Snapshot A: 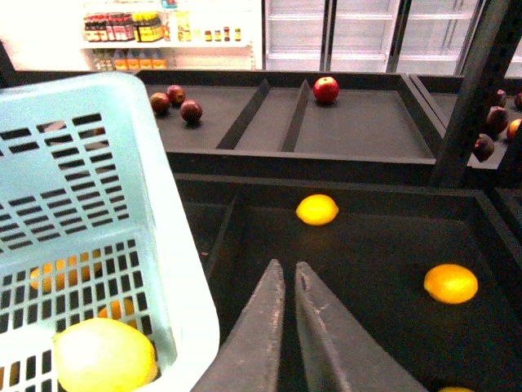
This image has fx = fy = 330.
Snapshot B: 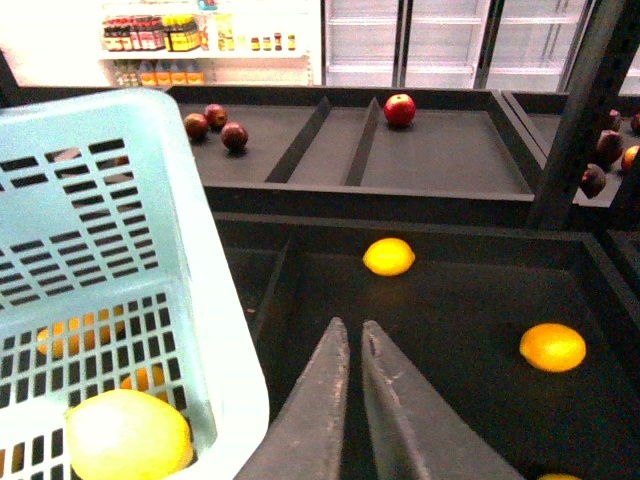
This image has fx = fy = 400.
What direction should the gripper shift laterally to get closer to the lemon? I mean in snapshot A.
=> left
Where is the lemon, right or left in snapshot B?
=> left
